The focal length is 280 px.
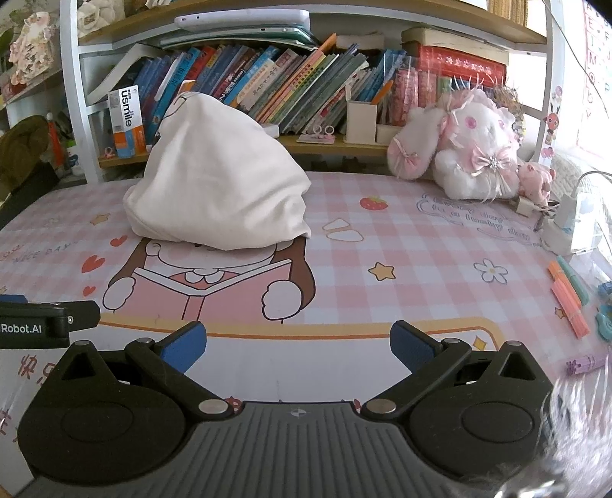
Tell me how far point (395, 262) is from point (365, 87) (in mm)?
359

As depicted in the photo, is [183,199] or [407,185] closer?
[183,199]

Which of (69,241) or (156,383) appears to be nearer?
(156,383)

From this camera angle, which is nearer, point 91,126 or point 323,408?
point 323,408

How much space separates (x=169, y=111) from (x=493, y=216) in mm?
478

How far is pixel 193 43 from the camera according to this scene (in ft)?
1.318

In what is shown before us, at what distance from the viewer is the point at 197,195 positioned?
28.2 centimetres

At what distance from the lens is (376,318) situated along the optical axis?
0.215 meters

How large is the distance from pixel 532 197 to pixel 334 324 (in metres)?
0.397

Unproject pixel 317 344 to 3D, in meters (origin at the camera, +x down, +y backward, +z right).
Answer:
(0.063, -0.197, 0.015)

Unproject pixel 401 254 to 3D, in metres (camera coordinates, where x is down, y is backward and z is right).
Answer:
(-0.001, -0.279, 0.107)

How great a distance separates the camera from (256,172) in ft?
0.980

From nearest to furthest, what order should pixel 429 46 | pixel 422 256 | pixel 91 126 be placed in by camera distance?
pixel 422 256
pixel 429 46
pixel 91 126

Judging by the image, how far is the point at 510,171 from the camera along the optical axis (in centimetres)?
33.9

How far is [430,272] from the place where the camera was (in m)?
0.256

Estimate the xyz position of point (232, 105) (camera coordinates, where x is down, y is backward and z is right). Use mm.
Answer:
(-286, -485, -122)

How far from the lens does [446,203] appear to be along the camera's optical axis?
14.53 inches

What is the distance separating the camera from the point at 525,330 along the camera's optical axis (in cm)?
18.8

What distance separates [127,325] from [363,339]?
0.191 m

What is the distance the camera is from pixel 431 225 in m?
0.324

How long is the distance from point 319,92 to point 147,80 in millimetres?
357

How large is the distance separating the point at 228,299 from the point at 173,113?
258 millimetres

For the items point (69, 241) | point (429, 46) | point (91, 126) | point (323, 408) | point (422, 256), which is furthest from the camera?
point (91, 126)
